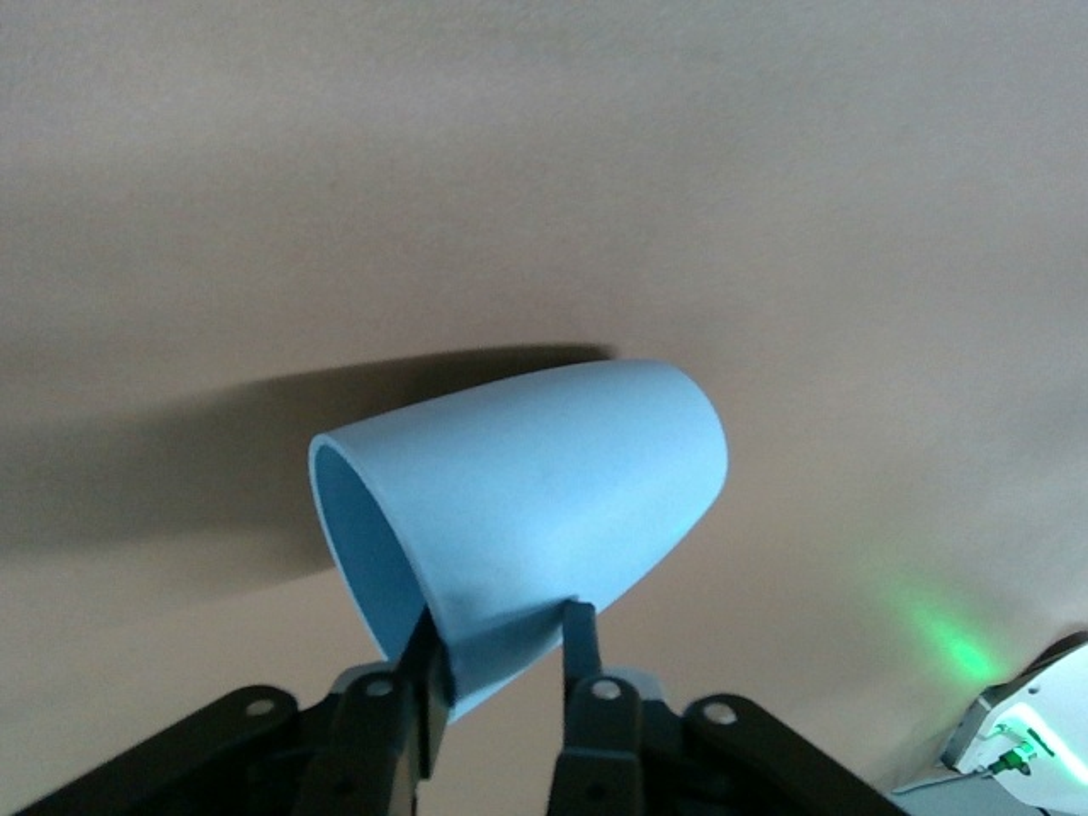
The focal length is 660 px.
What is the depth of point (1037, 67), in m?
0.22
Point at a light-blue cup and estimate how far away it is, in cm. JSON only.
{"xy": [504, 500], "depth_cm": 14.5}
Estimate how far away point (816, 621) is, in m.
0.40
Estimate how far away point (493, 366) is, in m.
0.21
